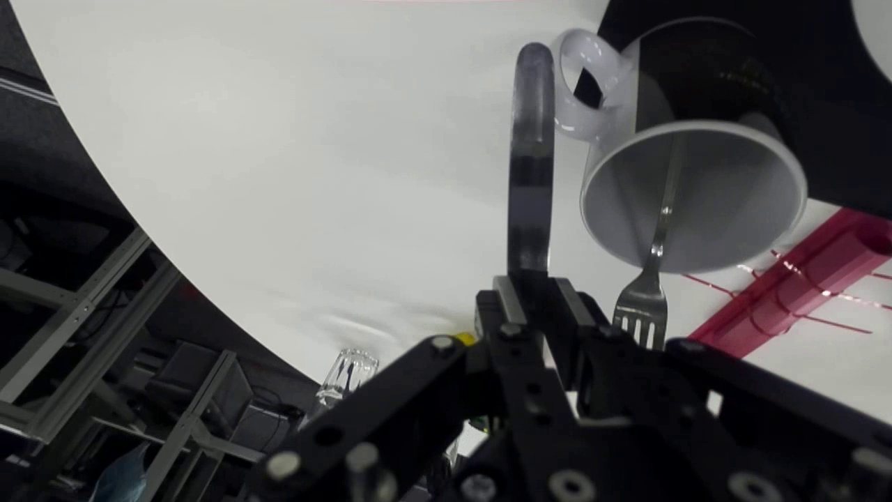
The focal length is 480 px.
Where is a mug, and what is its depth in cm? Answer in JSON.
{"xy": [692, 103], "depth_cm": 19.4}
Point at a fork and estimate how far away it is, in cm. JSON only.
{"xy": [639, 312], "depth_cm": 24.1}
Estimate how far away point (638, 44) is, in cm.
25.4
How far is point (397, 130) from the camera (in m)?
0.353
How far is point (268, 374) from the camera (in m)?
3.006
